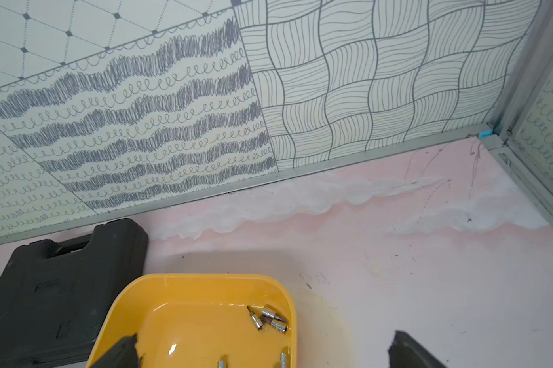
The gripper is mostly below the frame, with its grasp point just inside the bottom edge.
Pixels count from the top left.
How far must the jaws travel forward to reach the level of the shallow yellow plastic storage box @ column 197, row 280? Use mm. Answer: 199 mm
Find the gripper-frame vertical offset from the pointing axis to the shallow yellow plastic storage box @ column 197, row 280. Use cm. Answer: 15.7 cm down
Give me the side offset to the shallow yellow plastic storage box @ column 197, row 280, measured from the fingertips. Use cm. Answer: 8.4 cm left
